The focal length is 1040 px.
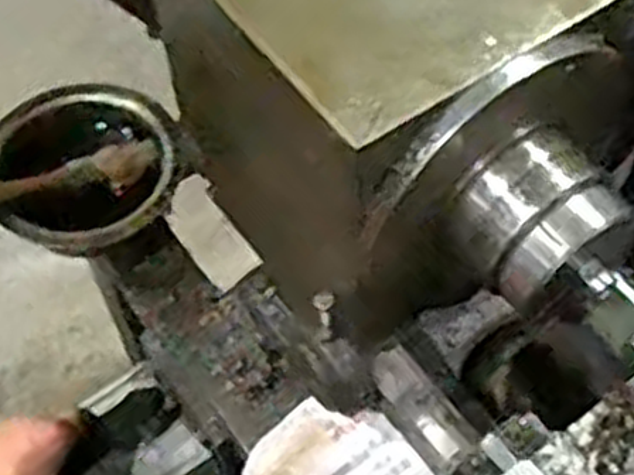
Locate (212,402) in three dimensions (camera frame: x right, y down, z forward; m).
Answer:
(-0.068, 0.108, 0.682)

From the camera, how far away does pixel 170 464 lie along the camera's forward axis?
706 mm

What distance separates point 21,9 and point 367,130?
1.605m

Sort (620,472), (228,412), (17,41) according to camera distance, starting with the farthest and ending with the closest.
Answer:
1. (17,41)
2. (228,412)
3. (620,472)

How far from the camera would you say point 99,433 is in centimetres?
68.2

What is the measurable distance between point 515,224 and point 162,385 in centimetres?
35.3

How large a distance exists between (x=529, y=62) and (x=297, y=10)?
10.3 cm

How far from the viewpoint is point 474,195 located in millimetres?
446

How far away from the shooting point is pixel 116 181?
728mm

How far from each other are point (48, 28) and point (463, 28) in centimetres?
160.6

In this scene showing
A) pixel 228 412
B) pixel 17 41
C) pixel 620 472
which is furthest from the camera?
pixel 17 41

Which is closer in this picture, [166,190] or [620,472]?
[620,472]

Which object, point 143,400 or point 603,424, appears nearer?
point 603,424

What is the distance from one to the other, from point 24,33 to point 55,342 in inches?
25.43

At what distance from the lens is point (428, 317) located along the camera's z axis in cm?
56.6

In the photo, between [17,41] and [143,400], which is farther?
[17,41]

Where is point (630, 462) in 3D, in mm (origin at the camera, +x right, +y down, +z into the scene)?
(131, 94, 427)

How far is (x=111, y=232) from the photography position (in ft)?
2.253

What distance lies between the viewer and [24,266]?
1.632 m

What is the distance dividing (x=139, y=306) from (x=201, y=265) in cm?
5.3

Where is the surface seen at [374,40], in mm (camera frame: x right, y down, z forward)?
(24, -83, 442)

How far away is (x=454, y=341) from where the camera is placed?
0.570m

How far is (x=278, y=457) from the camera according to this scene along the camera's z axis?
64.6 centimetres
